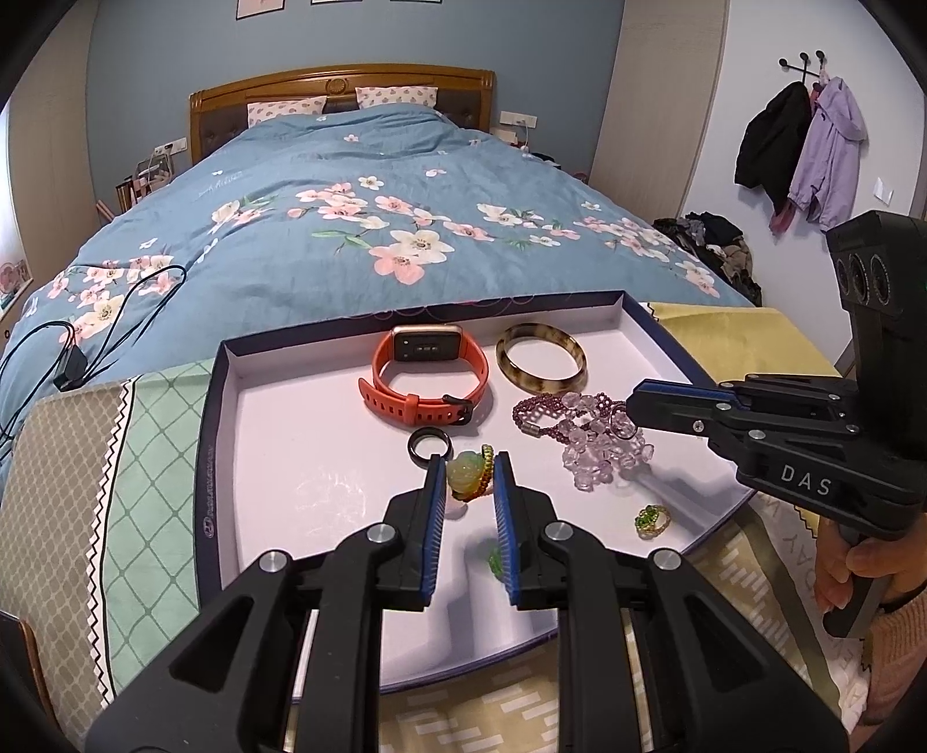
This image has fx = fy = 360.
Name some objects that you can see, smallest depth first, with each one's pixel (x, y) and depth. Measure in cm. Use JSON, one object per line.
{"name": "green beaded ring", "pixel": [470, 475], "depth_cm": 12.2}
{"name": "green beaded ring", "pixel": [646, 524], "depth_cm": 15.2}
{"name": "white cardboard box lid", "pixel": [292, 459], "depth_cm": 16.3}
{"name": "red smartwatch", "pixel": [415, 343], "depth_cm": 20.9}
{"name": "tortoiseshell bangle", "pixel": [530, 383], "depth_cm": 21.4}
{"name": "blue floral duvet", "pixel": [297, 219], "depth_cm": 46.0}
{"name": "patterned pillow", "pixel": [258, 112], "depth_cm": 124.2}
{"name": "patterned pillow", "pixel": [367, 97], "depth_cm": 139.8}

